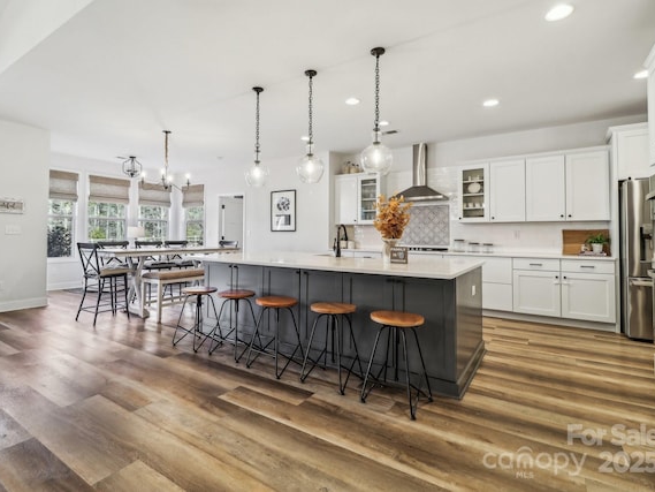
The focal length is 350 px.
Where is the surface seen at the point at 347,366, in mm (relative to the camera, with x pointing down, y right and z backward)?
(1002, 160, -2885)

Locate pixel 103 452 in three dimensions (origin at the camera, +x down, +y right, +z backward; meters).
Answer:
(1.07, -1.16, -1.77)

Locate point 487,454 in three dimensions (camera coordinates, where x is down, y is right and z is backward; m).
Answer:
(1.07, 0.82, -1.82)

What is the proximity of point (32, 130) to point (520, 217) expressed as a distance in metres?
7.17

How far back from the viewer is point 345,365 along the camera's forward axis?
2.89 metres

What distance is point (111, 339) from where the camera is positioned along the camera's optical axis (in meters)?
3.67

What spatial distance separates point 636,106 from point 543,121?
909 millimetres

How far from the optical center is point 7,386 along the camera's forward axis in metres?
2.50

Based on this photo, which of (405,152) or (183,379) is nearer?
(183,379)

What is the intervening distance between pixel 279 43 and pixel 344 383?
107 inches

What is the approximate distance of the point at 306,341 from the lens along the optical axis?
10.2 feet

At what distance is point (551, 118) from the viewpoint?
4.57m

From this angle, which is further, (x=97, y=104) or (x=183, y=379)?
(x=97, y=104)

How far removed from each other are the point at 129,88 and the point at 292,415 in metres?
3.61

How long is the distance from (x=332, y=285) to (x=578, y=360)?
2381 millimetres

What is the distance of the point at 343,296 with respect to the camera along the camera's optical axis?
2.93 metres

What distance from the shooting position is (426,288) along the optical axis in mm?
2559

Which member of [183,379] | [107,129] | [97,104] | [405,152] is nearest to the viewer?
[183,379]

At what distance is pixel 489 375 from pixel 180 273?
3762 mm

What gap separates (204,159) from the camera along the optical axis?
7047 mm

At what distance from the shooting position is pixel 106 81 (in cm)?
345

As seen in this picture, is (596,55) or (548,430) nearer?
(548,430)

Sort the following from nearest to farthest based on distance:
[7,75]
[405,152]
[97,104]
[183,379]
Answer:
[183,379] < [7,75] < [97,104] < [405,152]
